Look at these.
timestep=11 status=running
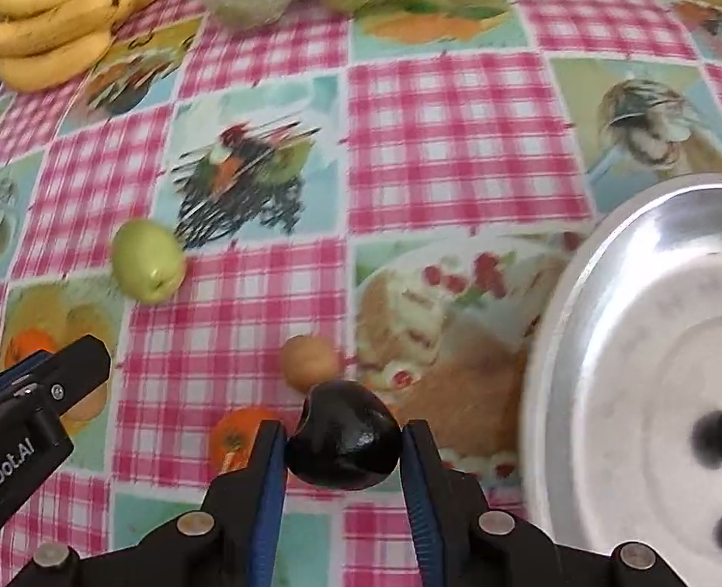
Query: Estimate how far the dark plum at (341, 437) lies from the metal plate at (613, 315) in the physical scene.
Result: 14.6 centimeters
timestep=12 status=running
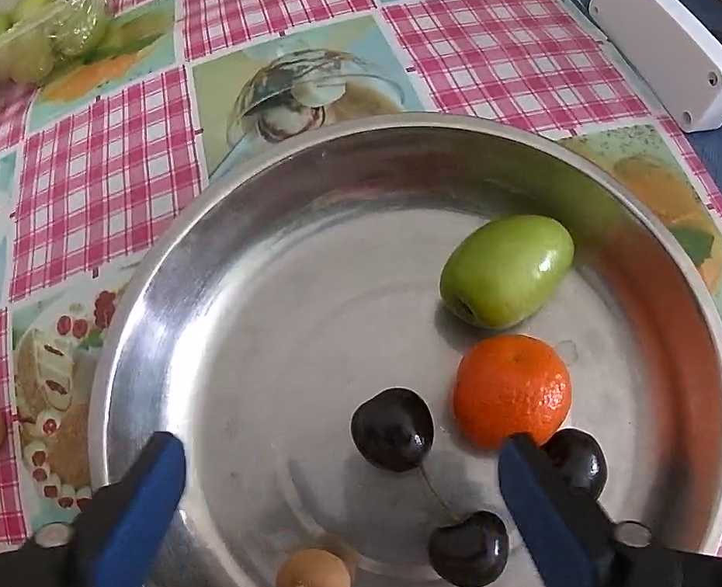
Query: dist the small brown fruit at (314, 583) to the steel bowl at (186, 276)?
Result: 12.1 centimeters
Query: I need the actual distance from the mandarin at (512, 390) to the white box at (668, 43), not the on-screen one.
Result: 22.1 centimeters
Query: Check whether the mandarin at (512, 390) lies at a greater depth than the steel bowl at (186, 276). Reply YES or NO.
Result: NO
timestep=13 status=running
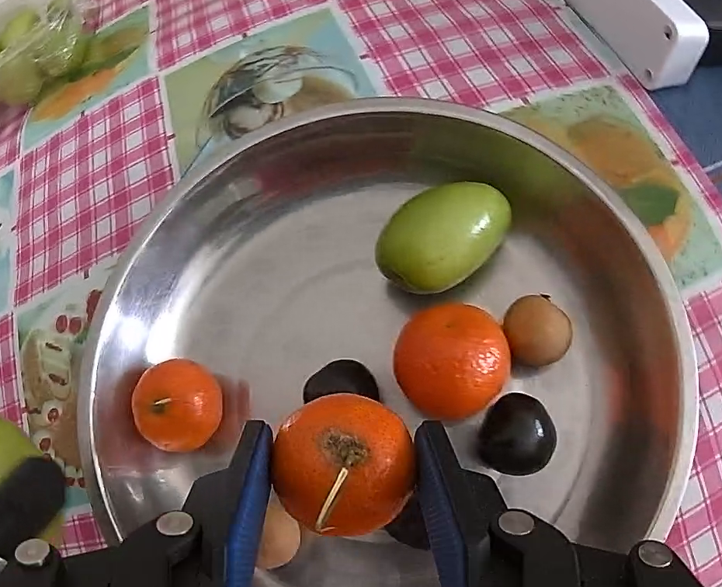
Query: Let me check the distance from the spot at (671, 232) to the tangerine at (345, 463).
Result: 18.0 centimeters
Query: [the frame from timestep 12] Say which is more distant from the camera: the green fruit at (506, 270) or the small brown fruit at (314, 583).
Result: The green fruit
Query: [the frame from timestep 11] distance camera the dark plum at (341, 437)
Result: 10.6 centimeters
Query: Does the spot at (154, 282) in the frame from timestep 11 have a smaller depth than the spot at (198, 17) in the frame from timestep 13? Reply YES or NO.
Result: YES
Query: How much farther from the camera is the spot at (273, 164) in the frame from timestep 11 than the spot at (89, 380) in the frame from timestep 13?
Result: 9.3 centimeters
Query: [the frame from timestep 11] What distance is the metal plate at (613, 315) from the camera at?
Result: 19.1 centimeters
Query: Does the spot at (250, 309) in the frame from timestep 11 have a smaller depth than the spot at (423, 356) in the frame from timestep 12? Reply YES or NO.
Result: NO
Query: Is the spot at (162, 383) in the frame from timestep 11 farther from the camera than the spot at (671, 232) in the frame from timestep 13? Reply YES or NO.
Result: YES
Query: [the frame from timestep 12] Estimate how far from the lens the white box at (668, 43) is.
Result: 20.0 centimeters
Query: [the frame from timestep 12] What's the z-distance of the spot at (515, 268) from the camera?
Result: 15.8 centimeters
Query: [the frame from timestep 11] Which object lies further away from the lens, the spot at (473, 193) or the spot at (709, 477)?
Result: The spot at (473, 193)
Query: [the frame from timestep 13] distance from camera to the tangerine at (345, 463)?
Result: 10.2 centimeters
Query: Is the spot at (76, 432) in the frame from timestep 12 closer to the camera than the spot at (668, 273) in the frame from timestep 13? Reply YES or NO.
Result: NO
